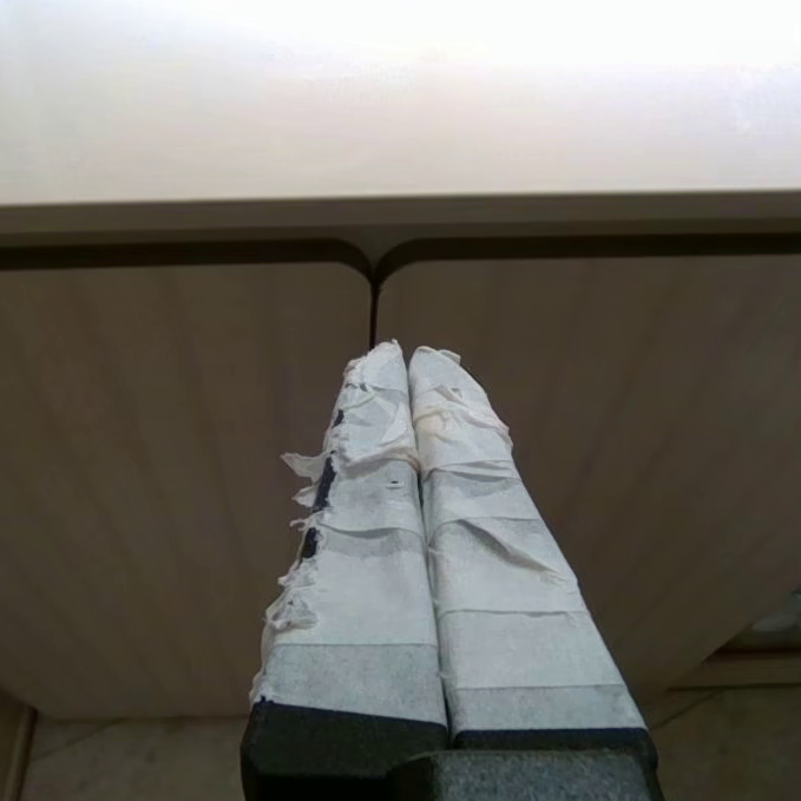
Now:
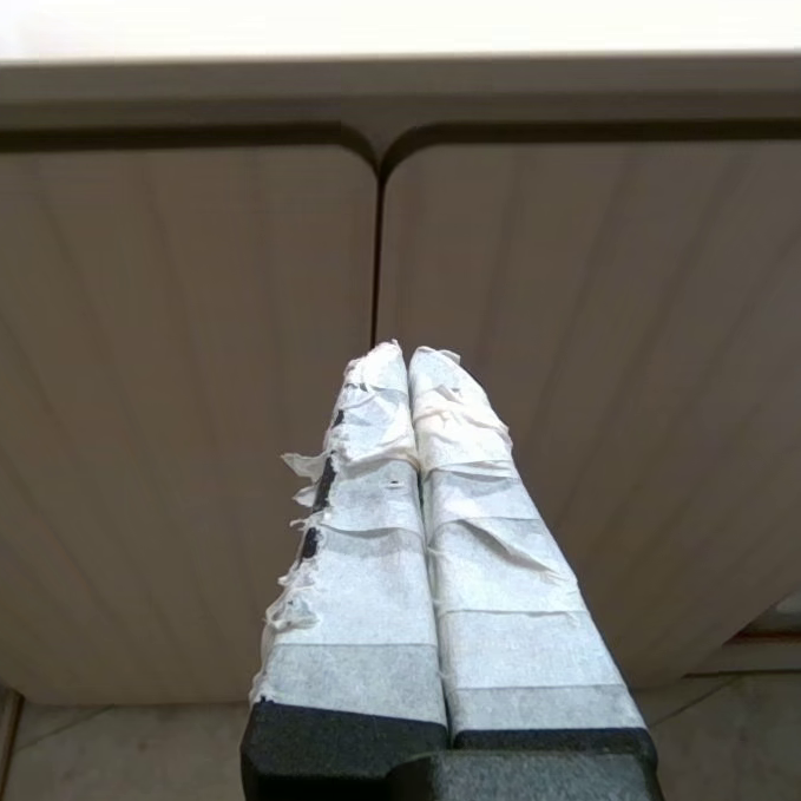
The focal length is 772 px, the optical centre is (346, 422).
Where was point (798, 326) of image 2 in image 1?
[748, 395]
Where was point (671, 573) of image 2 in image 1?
[648, 600]
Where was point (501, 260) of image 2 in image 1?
[481, 344]
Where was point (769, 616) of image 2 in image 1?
[747, 634]
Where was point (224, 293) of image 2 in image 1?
[237, 371]
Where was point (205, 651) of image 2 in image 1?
[212, 669]
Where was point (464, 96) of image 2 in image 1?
[446, 219]
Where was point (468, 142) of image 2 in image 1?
[450, 255]
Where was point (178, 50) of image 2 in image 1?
[201, 184]
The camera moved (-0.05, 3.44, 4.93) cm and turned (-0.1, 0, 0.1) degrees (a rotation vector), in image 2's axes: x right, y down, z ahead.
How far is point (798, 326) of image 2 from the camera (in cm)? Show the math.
In image 1: (748, 395)
Lens distortion: small
Corrected for the turn = (748, 395) rotated by (0.1, 0, -0.1) degrees = (748, 393)
Disparity in y = 393 - 326 = 67 px
Pixels from centre = 393 - 422 = -29 px
Depth = (focal length * move down - pixels from centre * move ahead) / disparity = (772 * 3.44 - (-29) * 4.93) / 67 = (2655.68 - (-142.97)) / 67 = 2798.65 / 67 = 41.8 cm
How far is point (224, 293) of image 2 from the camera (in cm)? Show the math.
In image 1: (237, 371)
Lens distortion: small
Corrected for the turn = (237, 371) rotated by (0.1, 0, -0.1) degrees = (237, 370)
Disparity in y = 370 - 293 = 77 px
Pixels from centre = 370 - 422 = -52 px
Depth = (focal length * move down - pixels from centre * move ahead) / disparity = (772 * 3.44 - (-52) * 4.93) / 77 = (2655.68 - (-256.36)) / 77 = 2912.04 / 77 = 37.8 cm
